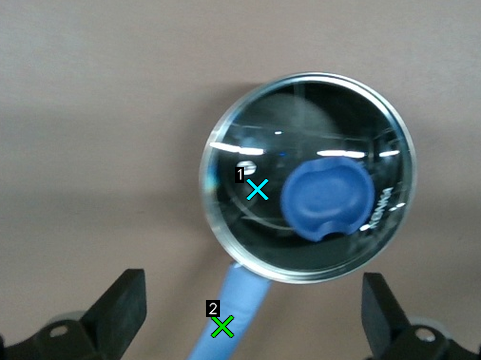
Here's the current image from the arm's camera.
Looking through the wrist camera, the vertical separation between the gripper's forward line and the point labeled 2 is 9 centimeters down.
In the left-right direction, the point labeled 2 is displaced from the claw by 3 centimeters to the left.
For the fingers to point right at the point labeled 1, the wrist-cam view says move up.
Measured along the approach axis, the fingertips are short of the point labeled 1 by 14 centimeters.
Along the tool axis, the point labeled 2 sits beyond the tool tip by 13 centimeters.
